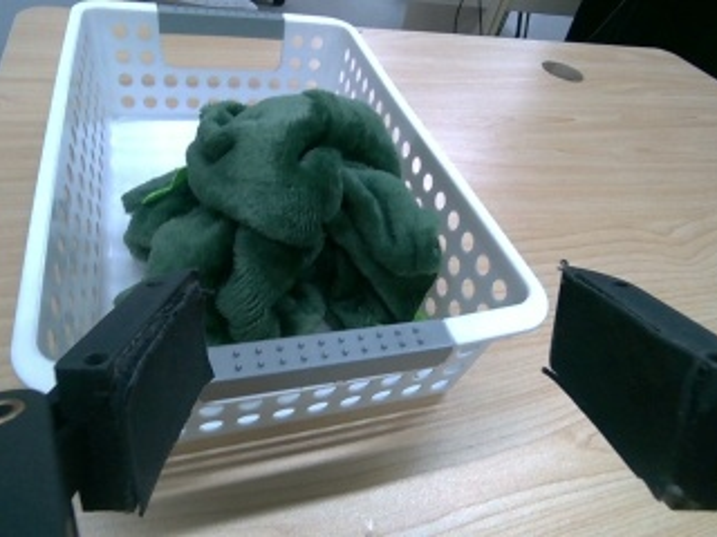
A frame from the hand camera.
Input: Pixel (314,410) to the dark green cloth at pixel (303,213), how far? Answer in centimeters. Tell me briefly.
Output: Straight line: 8.2cm.
Input: Pixel (314,410) or the dark green cloth at pixel (303,213), which one's closer? Answer in a sentence.
Output: It's the dark green cloth at pixel (303,213).
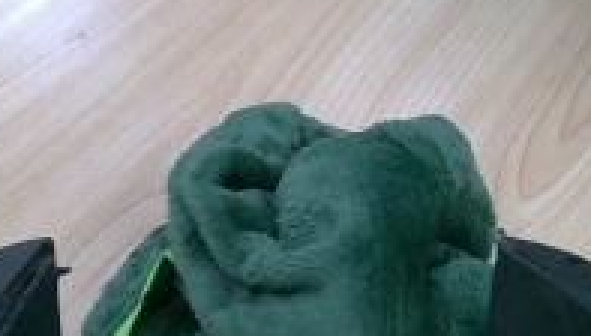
Input: Pixel (313,214) to the green cloth at pixel (322,334), how far? Answer in centimeters. Tell me briefly.
Output: Straight line: 3.1cm.
Input: Pixel (268,208) or the green cloth at pixel (322,334), which one's closer? Answer in a sentence.
Output: It's the green cloth at pixel (322,334).
